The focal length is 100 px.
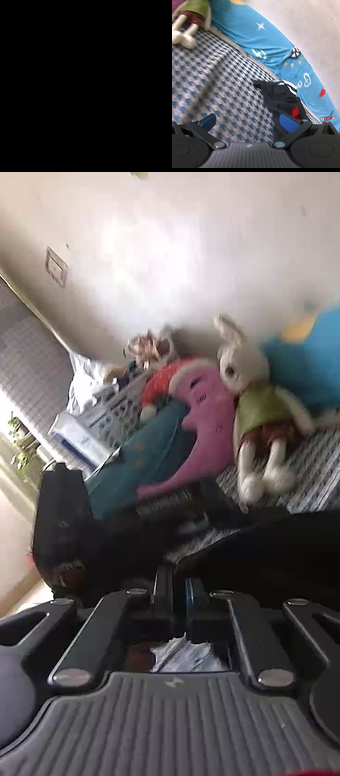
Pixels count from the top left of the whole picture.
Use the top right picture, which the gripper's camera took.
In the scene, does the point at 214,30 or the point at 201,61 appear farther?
the point at 214,30

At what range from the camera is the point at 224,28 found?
385 mm

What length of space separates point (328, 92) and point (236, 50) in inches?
24.43

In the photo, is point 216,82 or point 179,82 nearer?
point 179,82

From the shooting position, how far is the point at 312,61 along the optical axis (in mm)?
508

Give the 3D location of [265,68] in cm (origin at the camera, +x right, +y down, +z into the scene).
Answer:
(4.2, -7.0, 46.3)

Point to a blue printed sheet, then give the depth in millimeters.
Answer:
(261, 37), 415 millimeters

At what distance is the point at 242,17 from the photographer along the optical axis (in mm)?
372

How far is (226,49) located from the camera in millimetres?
352

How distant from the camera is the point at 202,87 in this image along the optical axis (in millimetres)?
214

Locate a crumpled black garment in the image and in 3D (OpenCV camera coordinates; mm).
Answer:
[280,95], at (88, 39, 362)

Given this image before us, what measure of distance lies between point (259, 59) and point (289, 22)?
0.906ft

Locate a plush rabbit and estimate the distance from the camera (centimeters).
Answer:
(192, 21), 24.5 centimeters

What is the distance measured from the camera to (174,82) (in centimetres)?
17.7

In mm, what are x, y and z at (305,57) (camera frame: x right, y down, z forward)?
(287, -155, 527)

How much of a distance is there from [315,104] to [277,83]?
391 mm

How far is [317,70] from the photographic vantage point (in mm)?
512

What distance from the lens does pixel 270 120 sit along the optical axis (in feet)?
1.037

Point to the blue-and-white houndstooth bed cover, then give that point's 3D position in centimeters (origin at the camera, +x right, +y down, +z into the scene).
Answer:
(192,78), at (-15.5, -1.6, 21.6)

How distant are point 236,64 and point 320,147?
343mm

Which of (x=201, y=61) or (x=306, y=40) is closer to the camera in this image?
(x=201, y=61)
